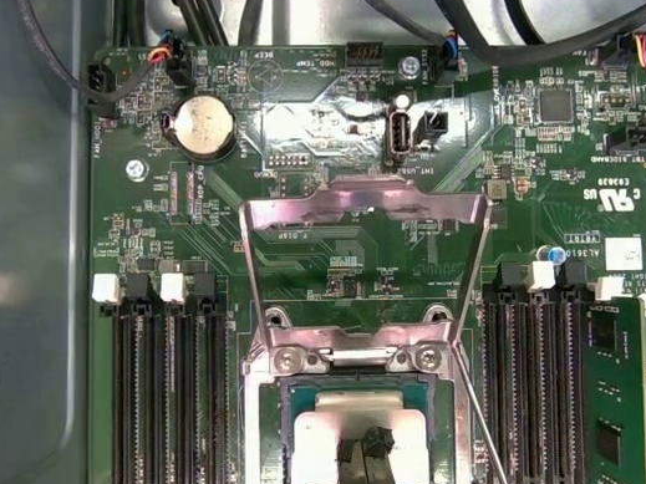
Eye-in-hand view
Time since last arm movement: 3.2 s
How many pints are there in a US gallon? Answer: There are 8 US pints in a US gallon.
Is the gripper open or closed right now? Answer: The gripper's dark tips look close together at the bottom of the view, but I can't tell for sure whether it is fully closed.
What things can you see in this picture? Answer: I can see a green circuit board with a metal-framed processor socket, a coin battery, memory slots, some cables and a gripper tip.
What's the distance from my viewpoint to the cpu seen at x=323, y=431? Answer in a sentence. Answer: The cpu seen at x=323, y=431 has a depth from the camera of 15.7 cm.
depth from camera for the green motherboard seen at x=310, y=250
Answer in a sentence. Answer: The green motherboard seen at x=310, y=250 has a depth from the camera of 17.0 cm.
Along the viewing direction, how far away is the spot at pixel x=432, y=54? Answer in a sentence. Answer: Seen from the camera, the spot at pixel x=432, y=54 lies at a depth of 17.5 cm.
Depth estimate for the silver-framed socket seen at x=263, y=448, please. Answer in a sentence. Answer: Judging by eye, the silver-framed socket seen at x=263, y=448 is 16.3 cm from the camera.
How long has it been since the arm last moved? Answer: It has been 3.2 seconds since the arm last moved.
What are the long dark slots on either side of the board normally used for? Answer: They normally hold memory modules, which give the computer its working memory.
